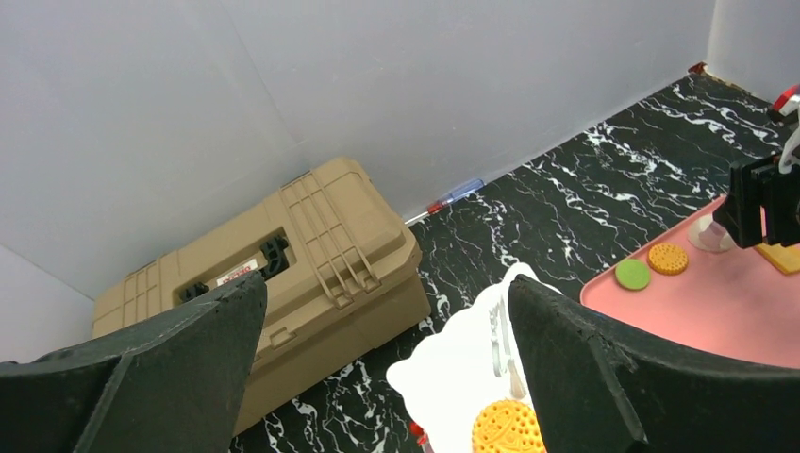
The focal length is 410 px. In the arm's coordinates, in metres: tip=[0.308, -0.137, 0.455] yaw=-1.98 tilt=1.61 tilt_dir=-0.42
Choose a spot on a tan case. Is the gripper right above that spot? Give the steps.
Tan case: pixel (348, 297)
Spot straight below the gripper: (465, 425)
Offset right in the picture ≈ -0.130 m
Offset up in the picture ≈ 0.178 m
Picture right, in the arm's axes = (cos(yaw), sin(yaw)) = (cos(-1.98), sin(-1.98)) = (-0.398, -0.917)
Picture up, in the arm's axes = (-sin(yaw), cos(yaw)) = (0.917, -0.398)
Move = offset right × picture right + offset up × picture up = -0.130 × (-0.398, -0.917) + 0.178 × (0.917, -0.398) = (0.215, 0.048) m
New position = tip + move = (0.308, -0.137) + (0.215, 0.048) = (0.523, -0.089) m
Distance to move = √(0.215² + 0.048²) = 0.220 m
Lined up (within 0.02 m)? 0.220 ≥ 0.02, so no
